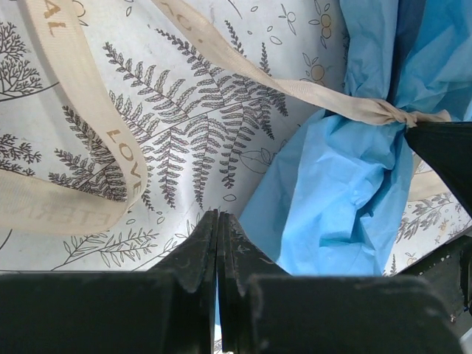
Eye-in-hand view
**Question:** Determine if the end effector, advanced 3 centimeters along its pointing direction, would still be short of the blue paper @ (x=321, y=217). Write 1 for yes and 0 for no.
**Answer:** 0

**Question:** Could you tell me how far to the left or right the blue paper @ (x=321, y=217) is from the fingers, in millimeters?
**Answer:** 55 millimeters to the right

